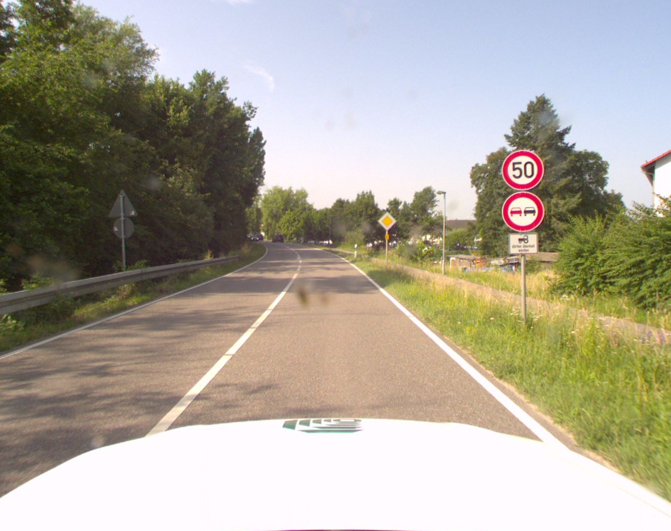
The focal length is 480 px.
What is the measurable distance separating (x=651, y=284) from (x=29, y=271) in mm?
18584

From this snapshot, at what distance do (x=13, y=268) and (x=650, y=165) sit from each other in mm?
38394

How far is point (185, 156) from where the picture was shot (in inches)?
1409

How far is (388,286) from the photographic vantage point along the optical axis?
15.3m

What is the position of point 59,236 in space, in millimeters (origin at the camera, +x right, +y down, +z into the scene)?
(-11043, -1127, 18736)

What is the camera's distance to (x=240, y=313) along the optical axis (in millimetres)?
10475

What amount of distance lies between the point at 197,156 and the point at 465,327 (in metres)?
32.2

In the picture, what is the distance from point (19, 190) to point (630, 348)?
752 inches

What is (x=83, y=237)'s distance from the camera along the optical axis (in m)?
22.7

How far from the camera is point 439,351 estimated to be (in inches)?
288

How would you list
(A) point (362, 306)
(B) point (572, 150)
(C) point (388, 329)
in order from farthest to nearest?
(B) point (572, 150)
(A) point (362, 306)
(C) point (388, 329)

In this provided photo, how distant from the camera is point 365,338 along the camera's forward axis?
7.83 meters

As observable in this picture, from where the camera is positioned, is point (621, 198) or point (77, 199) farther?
point (621, 198)

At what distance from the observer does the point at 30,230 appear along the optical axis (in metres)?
16.0

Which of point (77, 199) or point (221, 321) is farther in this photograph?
point (77, 199)

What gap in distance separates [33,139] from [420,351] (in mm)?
20317

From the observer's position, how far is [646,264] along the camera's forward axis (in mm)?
11666

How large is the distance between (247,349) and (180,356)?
923 mm

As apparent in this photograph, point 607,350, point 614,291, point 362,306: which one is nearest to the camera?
point 607,350

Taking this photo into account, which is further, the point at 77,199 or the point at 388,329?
the point at 77,199

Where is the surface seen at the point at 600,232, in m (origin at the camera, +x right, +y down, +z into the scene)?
(7.80, -1.01, 14.71)

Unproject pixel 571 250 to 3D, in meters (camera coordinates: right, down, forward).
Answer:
(7.08, -0.46, 14.94)

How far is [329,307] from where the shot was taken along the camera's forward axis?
1124 centimetres
